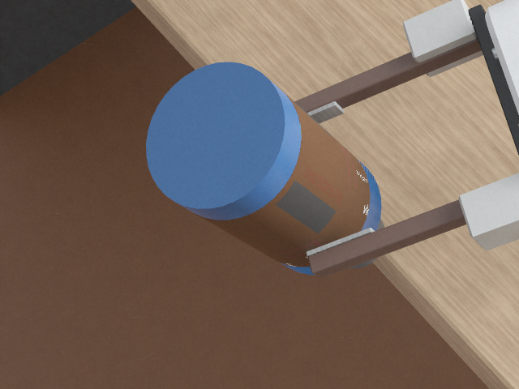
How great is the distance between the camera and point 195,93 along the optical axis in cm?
42.9

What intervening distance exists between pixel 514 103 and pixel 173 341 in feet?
4.04

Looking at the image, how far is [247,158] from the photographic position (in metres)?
0.41

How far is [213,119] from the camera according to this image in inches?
16.62

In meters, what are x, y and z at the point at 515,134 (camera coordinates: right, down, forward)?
(0.099, -0.023, 0.442)

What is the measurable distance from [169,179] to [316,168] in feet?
0.19

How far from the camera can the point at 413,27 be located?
47.2 centimetres

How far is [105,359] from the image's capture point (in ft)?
5.31

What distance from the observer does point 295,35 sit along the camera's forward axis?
2.503ft

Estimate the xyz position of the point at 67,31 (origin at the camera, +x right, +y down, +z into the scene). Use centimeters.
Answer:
(-30.1, -25.7, 179.4)

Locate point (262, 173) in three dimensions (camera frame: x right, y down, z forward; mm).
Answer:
(1, -7, 407)

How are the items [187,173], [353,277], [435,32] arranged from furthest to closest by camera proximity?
1. [353,277]
2. [435,32]
3. [187,173]

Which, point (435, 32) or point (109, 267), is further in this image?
point (109, 267)

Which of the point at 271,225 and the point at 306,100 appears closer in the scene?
the point at 271,225

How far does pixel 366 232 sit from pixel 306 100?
6.7 centimetres

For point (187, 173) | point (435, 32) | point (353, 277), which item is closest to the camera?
point (187, 173)

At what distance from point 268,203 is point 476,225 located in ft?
0.27

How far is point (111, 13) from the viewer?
6.034ft

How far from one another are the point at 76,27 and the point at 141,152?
230mm

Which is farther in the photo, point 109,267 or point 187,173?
point 109,267

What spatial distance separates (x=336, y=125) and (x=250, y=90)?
319 millimetres

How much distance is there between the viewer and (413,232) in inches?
17.77

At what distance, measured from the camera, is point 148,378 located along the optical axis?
1.61 meters
